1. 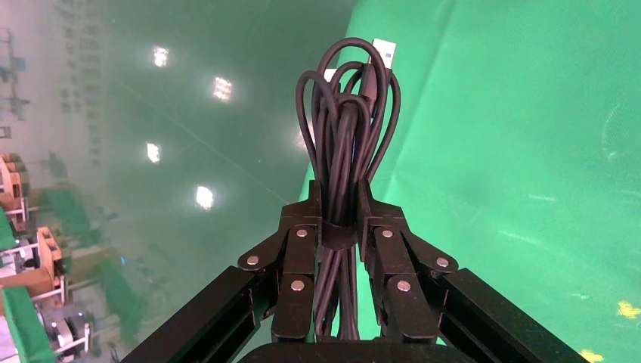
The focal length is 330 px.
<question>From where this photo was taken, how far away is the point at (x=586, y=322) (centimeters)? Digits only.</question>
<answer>28.0</answer>
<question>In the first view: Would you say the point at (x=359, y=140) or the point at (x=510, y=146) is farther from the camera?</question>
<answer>point at (x=510, y=146)</answer>
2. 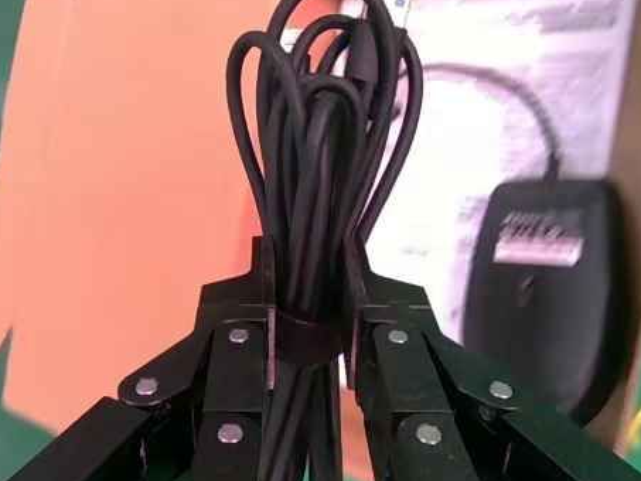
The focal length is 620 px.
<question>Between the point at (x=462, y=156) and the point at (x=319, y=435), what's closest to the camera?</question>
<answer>point at (x=319, y=435)</answer>
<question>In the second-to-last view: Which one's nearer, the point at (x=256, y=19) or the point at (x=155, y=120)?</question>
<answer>point at (x=256, y=19)</answer>
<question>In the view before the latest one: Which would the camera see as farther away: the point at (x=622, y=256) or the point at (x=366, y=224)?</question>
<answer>point at (x=622, y=256)</answer>
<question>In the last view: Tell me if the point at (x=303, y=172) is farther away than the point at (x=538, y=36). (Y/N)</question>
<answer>N</answer>
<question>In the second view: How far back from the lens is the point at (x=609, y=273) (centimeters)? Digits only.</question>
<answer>24.3</answer>
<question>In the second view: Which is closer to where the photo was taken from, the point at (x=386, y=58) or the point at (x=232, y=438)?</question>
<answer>point at (x=232, y=438)</answer>
